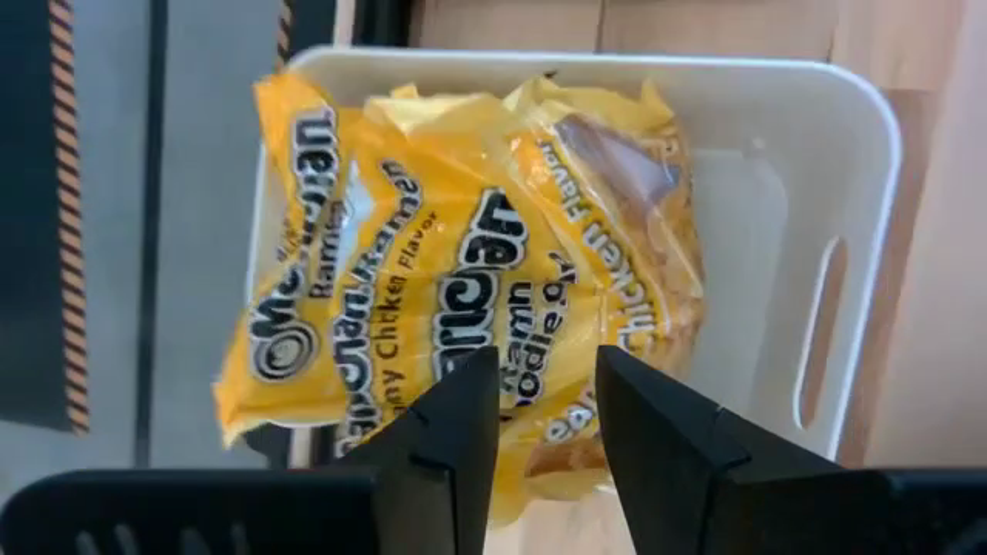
**how far the yellow packets located at (x=464, y=262) from gripper fingers
Use centimetres. Reply in plain English.**
The straight-line distance between the gripper tips and the yellow packets located at (x=464, y=262) is 4.1 cm.

**which direction should the robot hand go, and how much, to face the white bin located at (x=802, y=201) straight on
Use centimetres. Reply in plain English.**
To line the gripper up with the white bin located at (x=802, y=201), it should move 11.0 cm right and 1.9 cm up.

**From the fingertips, how far forward (along the gripper axis) is the white bin located at (x=802, y=201)? Use centimetres. Reply in plain English.**
To be level with the white bin located at (x=802, y=201), the gripper must still advance 10.0 cm.

